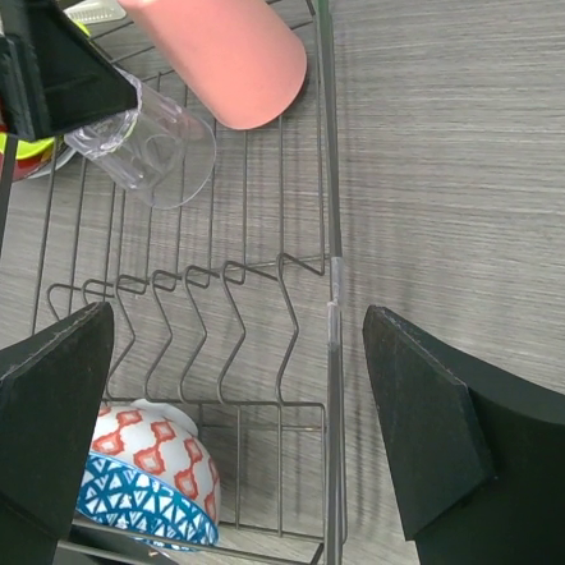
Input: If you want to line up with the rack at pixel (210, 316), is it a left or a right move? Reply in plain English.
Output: It's left for the rack.
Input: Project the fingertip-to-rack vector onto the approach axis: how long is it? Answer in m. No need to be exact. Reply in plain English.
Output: About 0.13 m, forward only.
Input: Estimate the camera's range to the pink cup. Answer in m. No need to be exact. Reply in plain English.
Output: That's 0.31 m.
